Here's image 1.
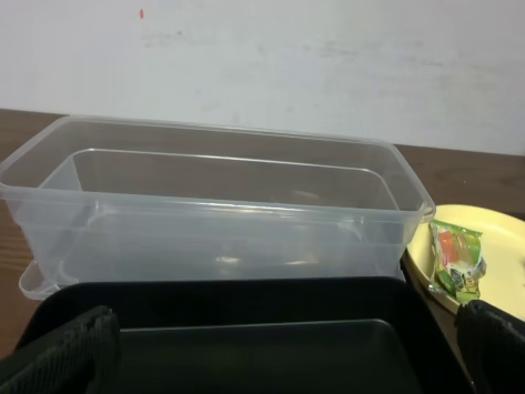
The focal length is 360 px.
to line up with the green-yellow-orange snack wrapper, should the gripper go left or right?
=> right
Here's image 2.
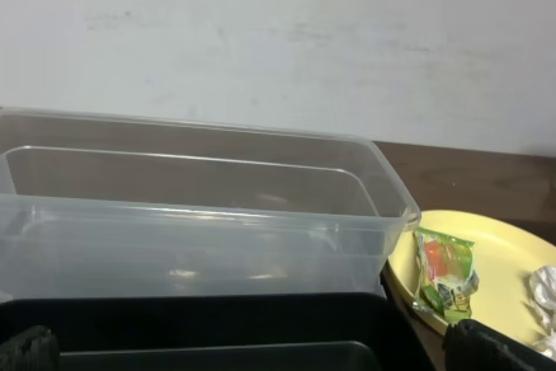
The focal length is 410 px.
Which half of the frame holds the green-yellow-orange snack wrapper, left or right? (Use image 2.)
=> right
